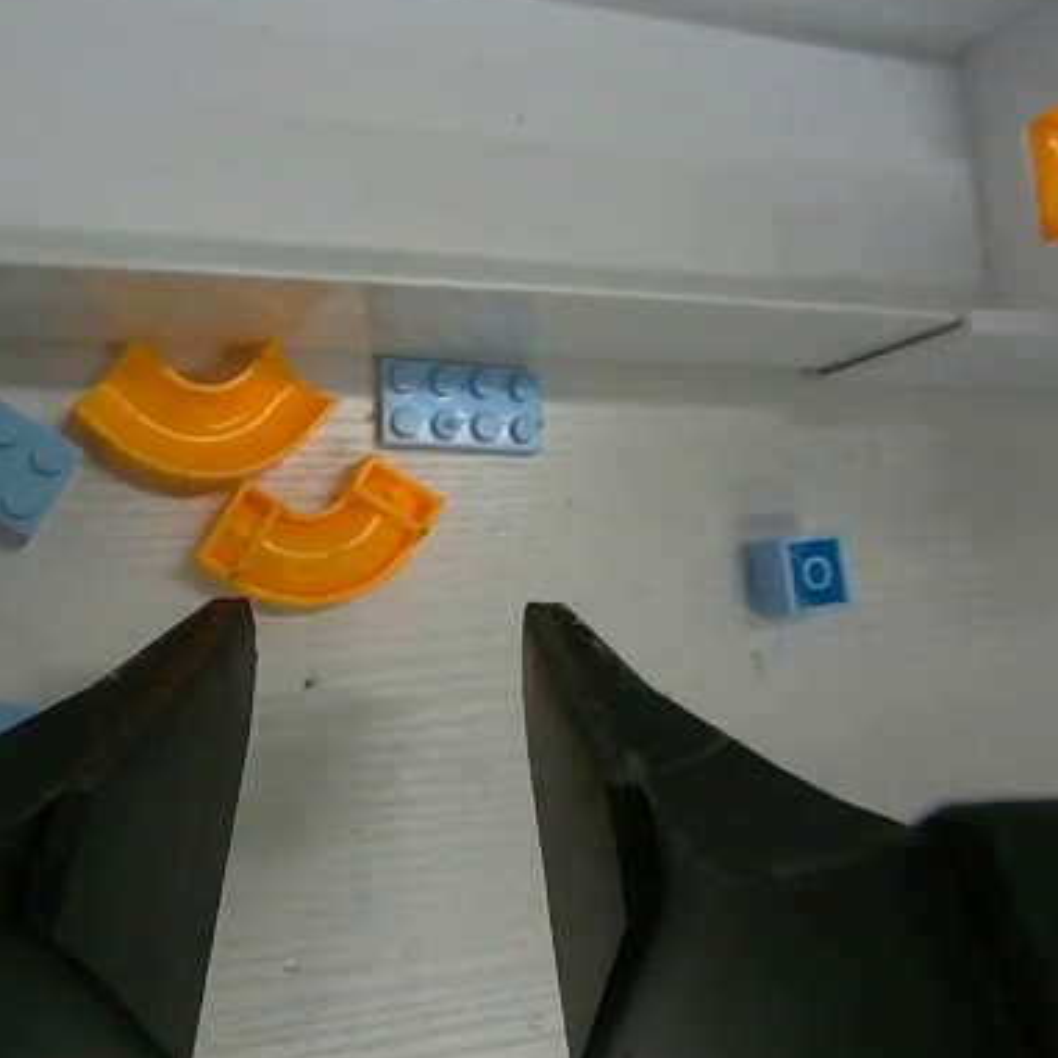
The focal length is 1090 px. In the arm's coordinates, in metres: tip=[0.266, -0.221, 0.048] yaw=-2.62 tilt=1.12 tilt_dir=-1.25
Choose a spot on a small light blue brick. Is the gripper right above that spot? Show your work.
Small light blue brick: at (12, 470)
Spot straight below the gripper: (321, 644)
Offset right in the picture: about -0.052 m
Offset up in the picture: about 0.025 m
Picture right, in the arm's axes = (cos(yaw), sin(yaw)) = (cos(-2.62), sin(-2.62)) = (-0.867, -0.498)
Picture up, in the arm's axes = (-sin(yaw), cos(yaw)) = (0.498, -0.867)
Move = offset right * picture right + offset up * picture up = -0.052 * (-0.867, -0.498) + 0.025 * (0.498, -0.867) = (0.058, 0.004) m
Goal = tip + move = (0.266, -0.221) + (0.058, 0.004) = (0.324, -0.217) m
Distance to move = sqrt(0.058^2 + 0.004^2) = 0.058 m
Lined up (within 0.02 m)? 0.058 >= 0.02, so no
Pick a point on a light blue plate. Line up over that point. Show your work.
Light blue plate: at (462, 404)
Spot straight below the gripper: (321, 644)
Offset right in the picture: about 0.025 m
Offset up in the picture: about 0.045 m
Picture right, in the arm's axes = (cos(yaw), sin(yaw)) = (cos(-2.62), sin(-2.62)) = (-0.867, -0.498)
Picture up, in the arm's axes = (-sin(yaw), cos(yaw)) = (0.498, -0.867)
Move = offset right * picture right + offset up * picture up = 0.025 * (-0.867, -0.498) + 0.045 * (0.498, -0.867) = (0.001, -0.051) m
Goal = tip + move = (0.266, -0.221) + (0.001, -0.051) = (0.267, -0.272) m
Distance to move = sqrt(0.001^2 + (-0.051)^2) = 0.051 m
Lined up before the move (within 0.02 m)? 0.051 >= 0.02, so no
